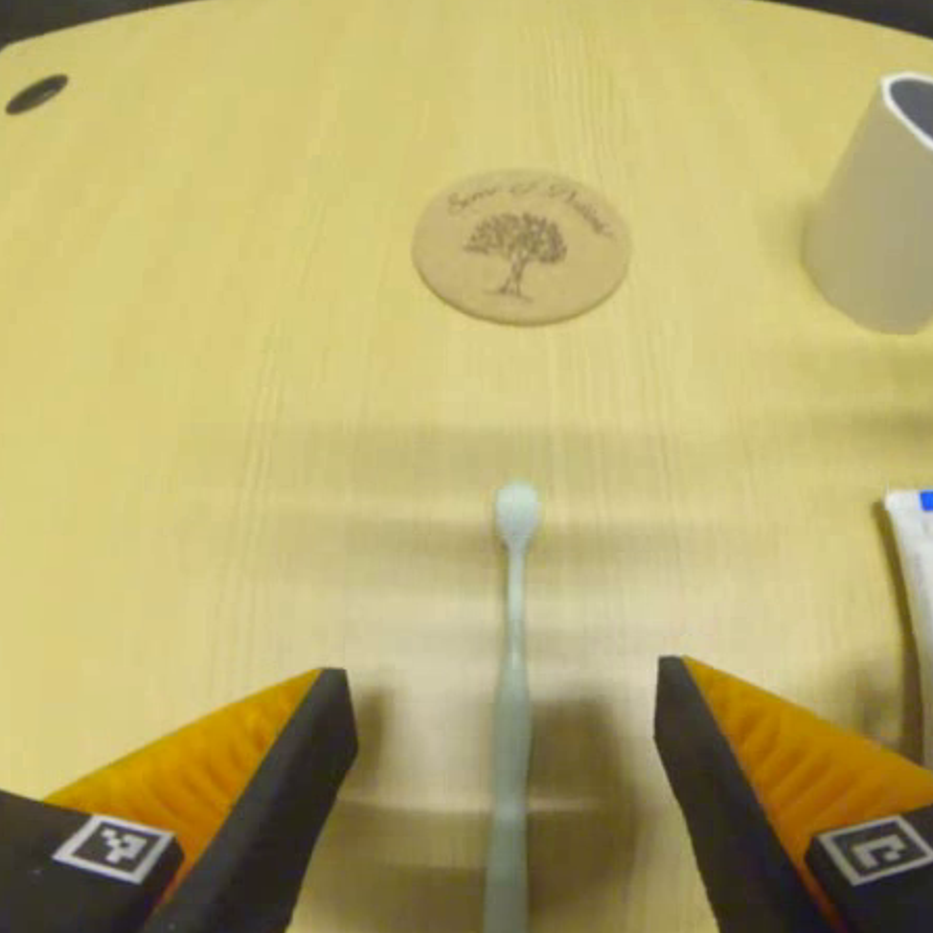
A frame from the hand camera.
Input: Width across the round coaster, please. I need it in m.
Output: Roughly 0.094 m
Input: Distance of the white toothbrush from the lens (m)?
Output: Roughly 0.215 m
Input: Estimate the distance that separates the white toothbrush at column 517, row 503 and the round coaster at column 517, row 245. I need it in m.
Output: Roughly 0.129 m
